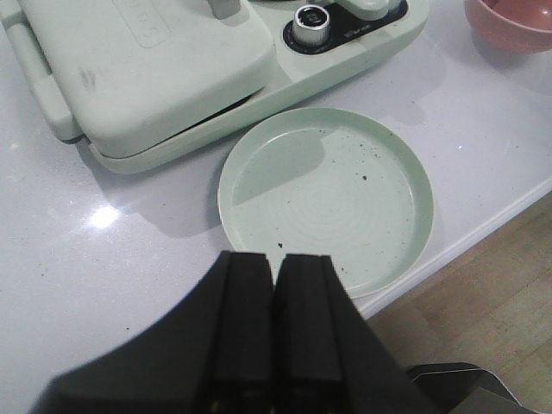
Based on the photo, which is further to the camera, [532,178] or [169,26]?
[532,178]

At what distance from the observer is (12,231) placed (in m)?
0.363

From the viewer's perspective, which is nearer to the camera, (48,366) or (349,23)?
(48,366)

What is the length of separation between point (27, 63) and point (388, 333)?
0.979 m

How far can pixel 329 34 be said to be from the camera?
0.393 m

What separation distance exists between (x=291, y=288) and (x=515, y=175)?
37.6 cm

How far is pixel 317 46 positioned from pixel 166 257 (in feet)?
0.757

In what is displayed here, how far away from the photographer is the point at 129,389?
2.45 inches

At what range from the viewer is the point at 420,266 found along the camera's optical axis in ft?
1.167

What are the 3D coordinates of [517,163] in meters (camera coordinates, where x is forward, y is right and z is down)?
(0.406, 0.229, -0.023)

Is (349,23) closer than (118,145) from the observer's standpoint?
No

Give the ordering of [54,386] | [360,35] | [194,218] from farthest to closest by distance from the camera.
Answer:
[360,35] → [194,218] → [54,386]

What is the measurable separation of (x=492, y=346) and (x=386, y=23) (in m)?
0.949

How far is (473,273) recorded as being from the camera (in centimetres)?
113.9

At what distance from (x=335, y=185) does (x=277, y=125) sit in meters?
0.080

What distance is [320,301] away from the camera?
92 millimetres

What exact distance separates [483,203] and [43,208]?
39.1 centimetres

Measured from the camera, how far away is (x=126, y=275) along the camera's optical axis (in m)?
0.348

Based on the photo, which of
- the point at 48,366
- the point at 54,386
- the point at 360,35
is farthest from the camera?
the point at 360,35

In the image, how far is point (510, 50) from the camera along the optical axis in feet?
1.429

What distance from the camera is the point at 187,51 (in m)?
0.327

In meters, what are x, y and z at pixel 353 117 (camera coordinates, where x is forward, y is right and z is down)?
(0.405, 0.073, -0.067)

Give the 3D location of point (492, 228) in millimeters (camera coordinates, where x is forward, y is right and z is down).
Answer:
(377, 190, 36)
